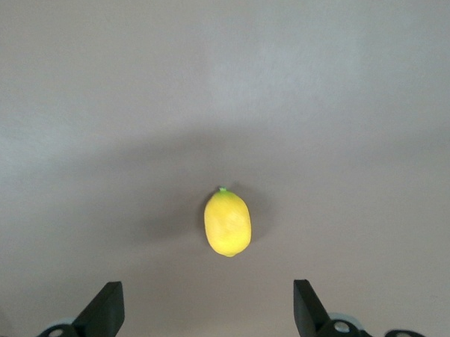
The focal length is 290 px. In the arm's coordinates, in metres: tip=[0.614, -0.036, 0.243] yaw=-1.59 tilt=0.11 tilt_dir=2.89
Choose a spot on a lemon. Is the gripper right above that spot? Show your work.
Lemon: at (227, 214)
Where the gripper would land: (223, 183)
Error right in the image ≈ 0.008 m
Error up in the image ≈ -0.028 m
Image right, in the arm's axes = (cos(yaw), sin(yaw)) = (cos(-1.59), sin(-1.59)) = (-0.019, -1.000)
Image up, in the arm's axes = (-sin(yaw), cos(yaw)) = (1.000, -0.019)
Move = error right × image right + error up × image up = 0.008 × (-0.019, -1.000) + (-0.028) × (1.000, -0.019) = (-0.028, -0.007) m
Goal = tip + move = (0.614, -0.036) + (-0.028, -0.007) = (0.586, -0.043) m
Length of the move = √((-0.028)² + (-0.007)²) = 0.029 m
Lined up (within 0.02 m)? 0.029 ≥ 0.02, so no
